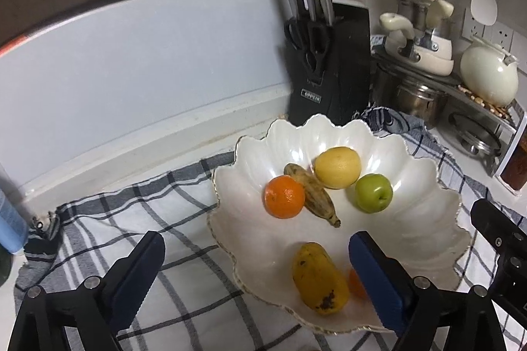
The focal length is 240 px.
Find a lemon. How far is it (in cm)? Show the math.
Position in the image: (338, 167)
Endpoints: (326, 149), (350, 185)
Size in the image = sqrt((350 - 326)^2 + (185 - 149)^2) = 43 px
Actual size: about 5.5 cm
Depth = focal length * actual size / size in the image = 240 * 5.5 / 43 = 30.7 cm
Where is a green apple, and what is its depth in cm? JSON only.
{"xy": [374, 192], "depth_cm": 25.3}
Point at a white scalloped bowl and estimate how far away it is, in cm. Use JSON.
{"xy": [430, 214], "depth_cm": 23.6}
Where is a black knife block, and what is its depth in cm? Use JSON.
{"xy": [331, 74], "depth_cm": 34.2}
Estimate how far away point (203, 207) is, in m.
0.292
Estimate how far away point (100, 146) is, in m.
0.297
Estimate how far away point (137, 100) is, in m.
0.300
